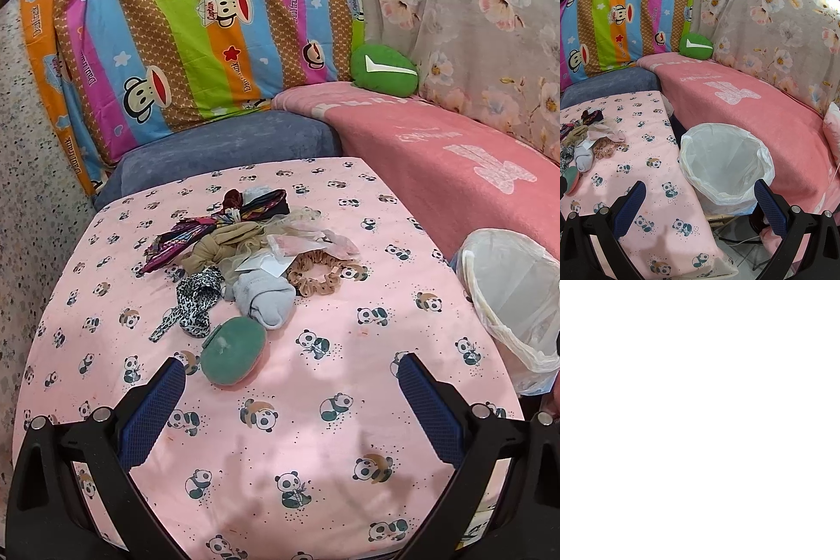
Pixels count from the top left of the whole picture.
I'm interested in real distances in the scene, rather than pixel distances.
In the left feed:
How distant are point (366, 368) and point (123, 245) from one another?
0.45 metres

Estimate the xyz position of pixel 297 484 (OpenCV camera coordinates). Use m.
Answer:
(0.013, 0.176, 0.179)

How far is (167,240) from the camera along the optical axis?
333 mm

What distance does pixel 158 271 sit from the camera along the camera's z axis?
369mm

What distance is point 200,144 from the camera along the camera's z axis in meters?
0.77

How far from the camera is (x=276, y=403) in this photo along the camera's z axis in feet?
0.76

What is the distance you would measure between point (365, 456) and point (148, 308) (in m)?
0.31

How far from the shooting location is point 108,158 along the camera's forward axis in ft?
2.63

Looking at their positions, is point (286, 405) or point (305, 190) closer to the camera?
point (286, 405)

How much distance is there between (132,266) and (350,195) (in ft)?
1.30

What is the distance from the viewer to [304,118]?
2.832ft

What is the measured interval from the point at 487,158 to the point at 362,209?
0.46 metres

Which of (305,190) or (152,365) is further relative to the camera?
(305,190)

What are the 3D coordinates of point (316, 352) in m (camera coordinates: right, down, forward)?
(0.038, 0.074, 0.265)

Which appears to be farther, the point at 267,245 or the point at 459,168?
the point at 459,168

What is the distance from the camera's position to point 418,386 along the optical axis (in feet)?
0.29

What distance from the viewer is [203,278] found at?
1.035ft

